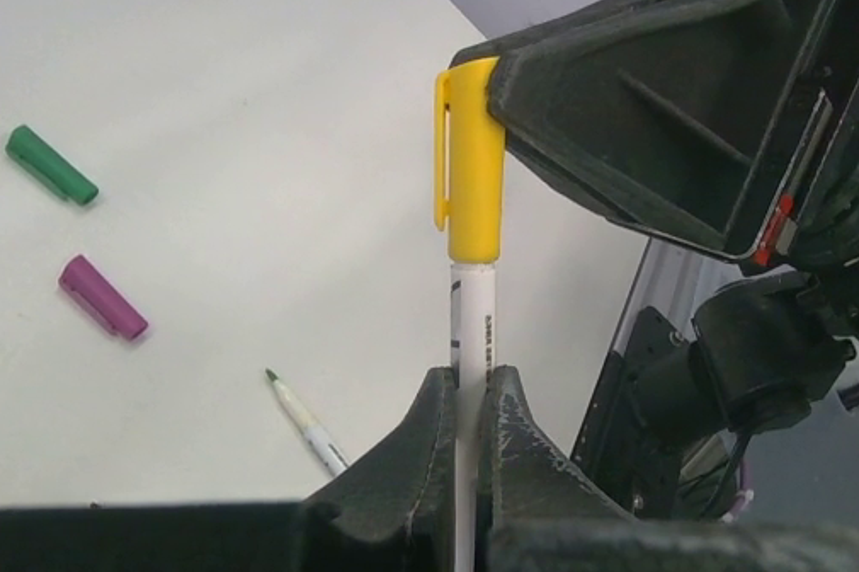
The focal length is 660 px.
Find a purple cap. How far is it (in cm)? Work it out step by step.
Position in the image: (104, 295)
Edges: (65, 265), (139, 339)
Apparent span = sqrt((139 - 65)**2 + (339 - 265)**2) = 105 px
True span ~ 4.3 cm
Depth = focal length * true span / apparent span = 660 * 4.3 / 105 = 27.0 cm
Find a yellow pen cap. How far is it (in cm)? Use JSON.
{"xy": [472, 179], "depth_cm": 13.0}
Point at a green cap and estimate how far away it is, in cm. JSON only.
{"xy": [50, 165], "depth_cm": 29.6}
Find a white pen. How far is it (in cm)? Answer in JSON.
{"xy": [475, 326], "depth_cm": 13.4}
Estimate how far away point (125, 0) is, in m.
0.381
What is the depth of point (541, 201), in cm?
55.4
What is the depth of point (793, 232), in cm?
17.8
